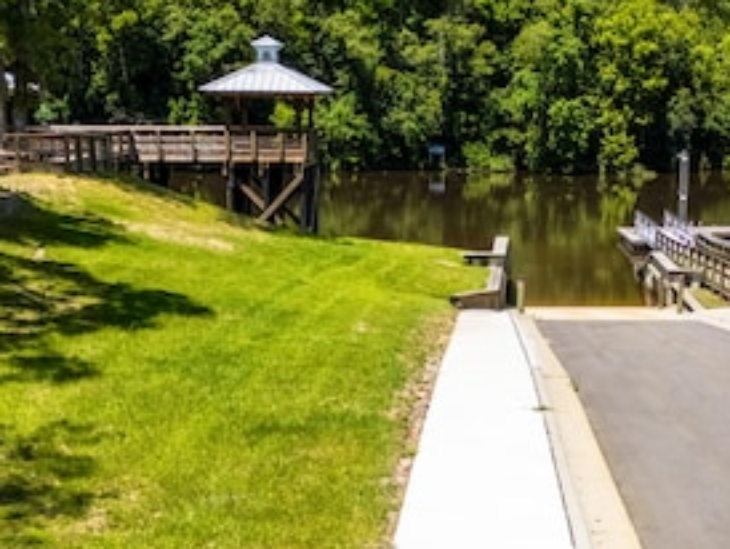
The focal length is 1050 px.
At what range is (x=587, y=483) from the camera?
10.5 meters

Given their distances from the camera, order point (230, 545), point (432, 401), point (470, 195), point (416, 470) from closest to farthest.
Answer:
point (230, 545), point (416, 470), point (432, 401), point (470, 195)

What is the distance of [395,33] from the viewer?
77.0 m

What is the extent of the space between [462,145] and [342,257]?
53.2 m

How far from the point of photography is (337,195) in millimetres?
64415

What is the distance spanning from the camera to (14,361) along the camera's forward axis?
13295mm

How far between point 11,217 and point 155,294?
5658mm

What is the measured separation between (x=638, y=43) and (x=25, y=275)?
6659 cm

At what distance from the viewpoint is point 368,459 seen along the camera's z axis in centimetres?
1074

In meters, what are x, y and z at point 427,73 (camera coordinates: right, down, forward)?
(4.62, -14.27, 76.00)

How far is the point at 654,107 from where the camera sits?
78661 mm

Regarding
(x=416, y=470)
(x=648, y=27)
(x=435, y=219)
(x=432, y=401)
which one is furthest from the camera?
(x=648, y=27)

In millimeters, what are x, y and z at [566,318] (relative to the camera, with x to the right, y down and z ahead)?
(4945, 1076, 25354)

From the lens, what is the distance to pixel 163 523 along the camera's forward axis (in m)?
8.72

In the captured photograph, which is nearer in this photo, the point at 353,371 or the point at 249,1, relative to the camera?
the point at 353,371

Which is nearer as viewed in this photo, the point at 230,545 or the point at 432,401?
the point at 230,545

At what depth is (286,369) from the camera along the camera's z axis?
14.1 metres

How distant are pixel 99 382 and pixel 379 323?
6.50 metres

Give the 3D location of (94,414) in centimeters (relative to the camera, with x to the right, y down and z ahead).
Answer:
(-283, 150, 1143)

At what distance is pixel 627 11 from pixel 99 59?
3762cm

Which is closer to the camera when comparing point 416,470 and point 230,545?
point 230,545

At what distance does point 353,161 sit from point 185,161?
137ft

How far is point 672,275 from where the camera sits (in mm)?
33981
